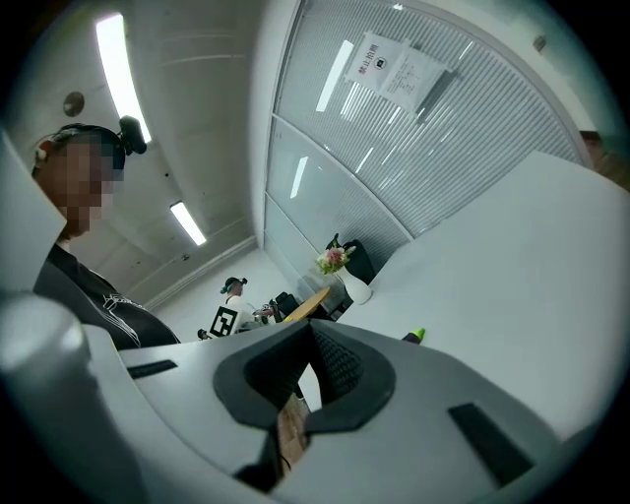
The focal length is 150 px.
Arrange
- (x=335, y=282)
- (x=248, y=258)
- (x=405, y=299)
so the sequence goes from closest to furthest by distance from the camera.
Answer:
(x=405, y=299) → (x=335, y=282) → (x=248, y=258)

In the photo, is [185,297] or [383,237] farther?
[185,297]

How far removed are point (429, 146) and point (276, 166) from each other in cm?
160.8

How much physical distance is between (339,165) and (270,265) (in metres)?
3.52

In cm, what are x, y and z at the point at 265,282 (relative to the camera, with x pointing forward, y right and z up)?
(385.9, -132.2, -88.9)

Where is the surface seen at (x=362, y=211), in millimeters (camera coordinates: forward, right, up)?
(1133, 385, 303)

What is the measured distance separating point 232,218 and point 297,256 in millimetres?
2543

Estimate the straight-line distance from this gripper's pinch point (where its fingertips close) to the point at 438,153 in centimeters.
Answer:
95.8

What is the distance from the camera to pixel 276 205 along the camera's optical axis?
7.048 feet

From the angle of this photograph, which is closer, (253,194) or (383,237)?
(383,237)

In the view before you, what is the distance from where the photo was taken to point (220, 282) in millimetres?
3595

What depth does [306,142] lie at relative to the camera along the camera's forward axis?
1138 millimetres

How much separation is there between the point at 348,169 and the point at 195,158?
2.79 m

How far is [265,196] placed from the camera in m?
2.28

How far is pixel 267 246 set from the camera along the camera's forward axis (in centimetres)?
371.1

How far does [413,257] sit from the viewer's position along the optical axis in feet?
2.24

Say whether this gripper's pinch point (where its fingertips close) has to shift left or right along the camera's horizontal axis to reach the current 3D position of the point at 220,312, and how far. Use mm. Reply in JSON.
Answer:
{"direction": "left", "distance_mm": 162}

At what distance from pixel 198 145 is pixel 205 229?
2215 mm

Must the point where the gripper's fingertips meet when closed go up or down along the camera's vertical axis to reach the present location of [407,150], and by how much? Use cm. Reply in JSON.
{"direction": "up", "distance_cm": 61.2}

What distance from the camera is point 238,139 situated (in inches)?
75.71

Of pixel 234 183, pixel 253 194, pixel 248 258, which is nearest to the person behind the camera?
pixel 253 194

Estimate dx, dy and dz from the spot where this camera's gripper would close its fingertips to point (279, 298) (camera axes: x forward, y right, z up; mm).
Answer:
(3661, -923, -1260)

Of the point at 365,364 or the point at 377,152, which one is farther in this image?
the point at 377,152

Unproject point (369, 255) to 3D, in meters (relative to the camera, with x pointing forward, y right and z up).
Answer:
(1.322, 0.510, -0.058)

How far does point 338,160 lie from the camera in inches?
40.57

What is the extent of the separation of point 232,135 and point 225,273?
10.845 feet

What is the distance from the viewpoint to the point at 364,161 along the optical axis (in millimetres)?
898
